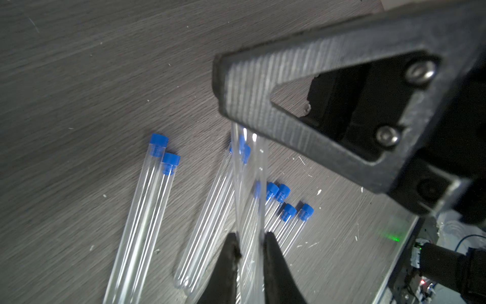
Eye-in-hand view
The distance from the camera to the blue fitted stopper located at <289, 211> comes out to 22.6 cm.
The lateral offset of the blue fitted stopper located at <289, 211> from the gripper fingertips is 6.0 cm right.
